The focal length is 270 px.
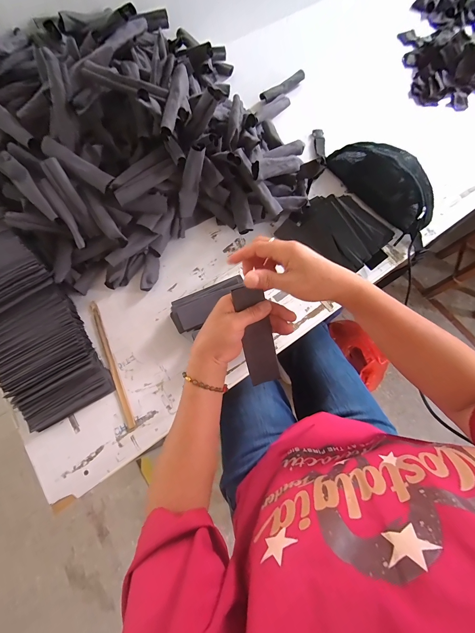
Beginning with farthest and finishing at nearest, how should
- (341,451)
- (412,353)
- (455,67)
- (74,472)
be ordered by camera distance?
(455,67) > (74,472) > (341,451) > (412,353)

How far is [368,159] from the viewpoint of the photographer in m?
0.622

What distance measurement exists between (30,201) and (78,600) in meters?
1.452

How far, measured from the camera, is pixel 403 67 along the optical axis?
81.3 centimetres

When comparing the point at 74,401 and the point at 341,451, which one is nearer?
the point at 341,451

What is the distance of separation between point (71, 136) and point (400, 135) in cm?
92.4

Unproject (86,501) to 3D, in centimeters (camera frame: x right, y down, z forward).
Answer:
(-63.5, 77.7, 113.8)

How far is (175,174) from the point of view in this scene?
0.556 m

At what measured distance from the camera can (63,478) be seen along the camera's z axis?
477mm

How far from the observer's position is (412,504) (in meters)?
0.236

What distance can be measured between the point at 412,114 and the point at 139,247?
0.881 meters

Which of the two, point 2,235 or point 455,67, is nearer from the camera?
point 2,235

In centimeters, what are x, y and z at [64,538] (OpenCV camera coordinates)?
(-69.9, 89.5, 109.4)

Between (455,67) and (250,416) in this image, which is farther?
(455,67)

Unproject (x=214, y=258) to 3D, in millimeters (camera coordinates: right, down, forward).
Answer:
(-52, -131, 614)

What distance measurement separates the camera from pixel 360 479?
27.1 cm

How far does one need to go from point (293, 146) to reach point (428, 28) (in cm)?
69.1

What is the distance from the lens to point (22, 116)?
52.1 cm

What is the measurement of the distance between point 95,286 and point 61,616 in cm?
138.4

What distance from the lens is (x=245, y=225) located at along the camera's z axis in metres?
0.581

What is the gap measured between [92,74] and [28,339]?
1.640 ft

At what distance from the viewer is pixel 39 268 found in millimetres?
529

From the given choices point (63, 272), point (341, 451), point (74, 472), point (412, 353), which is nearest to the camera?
point (412, 353)
